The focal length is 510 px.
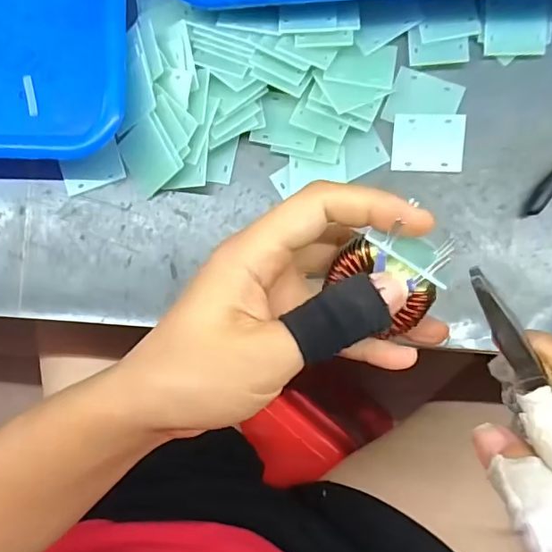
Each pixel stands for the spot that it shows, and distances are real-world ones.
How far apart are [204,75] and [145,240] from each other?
91mm

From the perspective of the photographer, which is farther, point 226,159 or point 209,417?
point 226,159

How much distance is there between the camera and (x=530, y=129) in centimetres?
27.9

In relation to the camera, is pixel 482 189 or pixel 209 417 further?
pixel 482 189

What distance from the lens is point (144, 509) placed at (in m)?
0.37

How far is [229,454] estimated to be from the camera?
44.6cm

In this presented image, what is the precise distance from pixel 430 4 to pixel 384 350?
0.614 feet

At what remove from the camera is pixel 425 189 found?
27.8 centimetres

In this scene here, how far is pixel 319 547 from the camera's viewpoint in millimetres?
410

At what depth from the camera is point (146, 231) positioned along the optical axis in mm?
277

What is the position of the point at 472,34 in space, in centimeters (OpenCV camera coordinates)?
(9.6, -12.1, 28.1)

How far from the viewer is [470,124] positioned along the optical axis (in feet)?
0.91

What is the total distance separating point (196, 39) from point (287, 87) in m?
0.05

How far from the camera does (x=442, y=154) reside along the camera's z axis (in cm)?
27.7

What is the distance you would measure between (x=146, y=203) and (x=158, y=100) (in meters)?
0.05

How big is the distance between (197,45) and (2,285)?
0.17m

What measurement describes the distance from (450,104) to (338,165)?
0.212ft

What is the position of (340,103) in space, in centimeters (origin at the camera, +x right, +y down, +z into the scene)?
(3.0, -8.6, 27.0)

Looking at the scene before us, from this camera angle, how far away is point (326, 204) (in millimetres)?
194

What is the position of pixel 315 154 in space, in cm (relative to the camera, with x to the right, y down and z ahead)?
(1.8, -6.2, 27.5)
